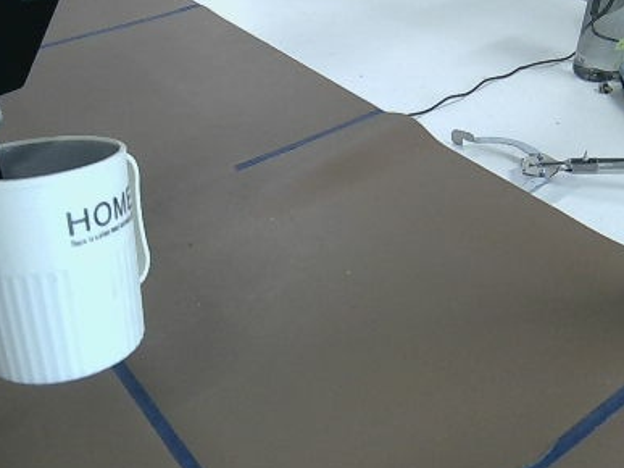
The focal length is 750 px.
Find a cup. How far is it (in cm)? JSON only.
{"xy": [52, 241], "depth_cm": 34.3}
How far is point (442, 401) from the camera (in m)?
0.503
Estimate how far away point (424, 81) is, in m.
1.114
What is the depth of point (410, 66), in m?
1.150
